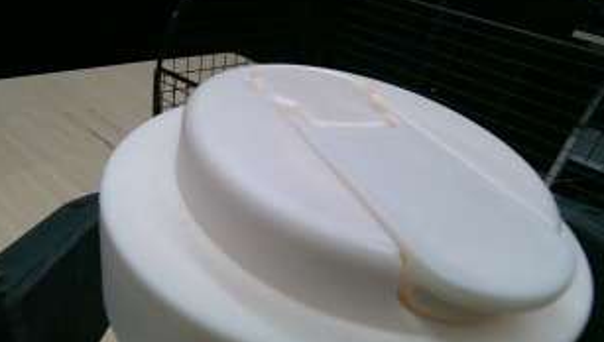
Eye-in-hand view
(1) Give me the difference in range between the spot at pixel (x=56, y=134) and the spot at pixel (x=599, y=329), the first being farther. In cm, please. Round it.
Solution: Approx. 31 centimetres
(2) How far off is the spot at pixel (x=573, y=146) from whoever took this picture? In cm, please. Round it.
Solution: Approx. 176 centimetres
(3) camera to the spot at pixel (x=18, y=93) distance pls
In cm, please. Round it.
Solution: Approx. 44 centimetres
